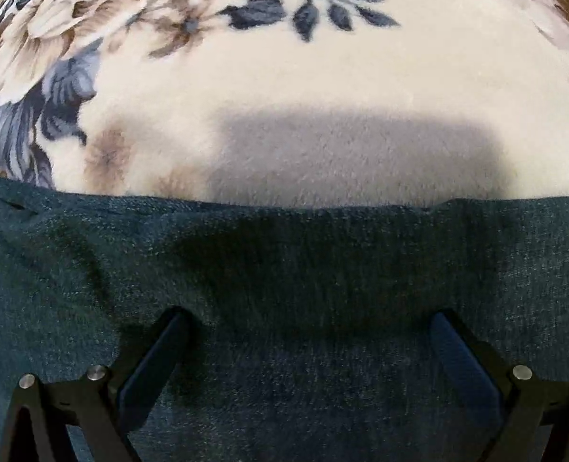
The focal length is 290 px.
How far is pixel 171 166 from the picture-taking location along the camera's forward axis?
0.10 metres

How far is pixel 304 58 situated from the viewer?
95 millimetres

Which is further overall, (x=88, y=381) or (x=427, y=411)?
(x=427, y=411)

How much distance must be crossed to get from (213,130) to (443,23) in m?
0.11

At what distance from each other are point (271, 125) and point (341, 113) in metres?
0.03

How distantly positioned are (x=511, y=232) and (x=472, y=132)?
0.04 m

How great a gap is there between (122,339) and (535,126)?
19.5cm

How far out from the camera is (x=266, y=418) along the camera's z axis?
0.09 m

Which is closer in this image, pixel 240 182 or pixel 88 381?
pixel 88 381

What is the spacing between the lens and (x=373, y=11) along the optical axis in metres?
0.09

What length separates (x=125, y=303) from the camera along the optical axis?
3.72 inches

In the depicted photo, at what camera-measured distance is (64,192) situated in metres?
0.10

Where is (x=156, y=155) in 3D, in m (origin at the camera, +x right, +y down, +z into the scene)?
(-0.048, -0.027, 0.097)

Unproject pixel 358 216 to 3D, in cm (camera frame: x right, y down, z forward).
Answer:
(2.4, -0.5, 9.0)

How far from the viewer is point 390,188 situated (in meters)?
0.09

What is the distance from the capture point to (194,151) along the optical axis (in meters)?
0.10

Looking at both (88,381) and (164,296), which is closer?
(88,381)

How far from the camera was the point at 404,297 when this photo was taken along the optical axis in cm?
8.9

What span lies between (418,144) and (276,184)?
0.05 meters

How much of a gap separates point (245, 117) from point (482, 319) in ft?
0.38

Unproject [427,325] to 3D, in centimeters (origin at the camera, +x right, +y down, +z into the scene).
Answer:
(4.9, 3.3, 8.8)
